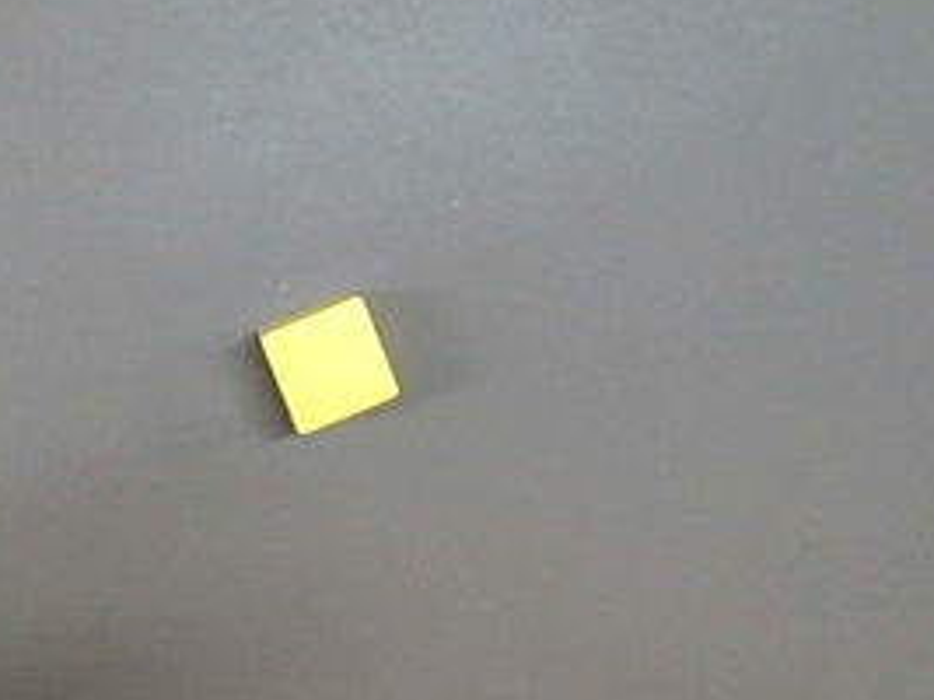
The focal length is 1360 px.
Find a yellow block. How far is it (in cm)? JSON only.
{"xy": [327, 358], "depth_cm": 65.7}
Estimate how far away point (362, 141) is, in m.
0.659
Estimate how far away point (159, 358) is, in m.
0.668
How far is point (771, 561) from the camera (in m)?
0.688
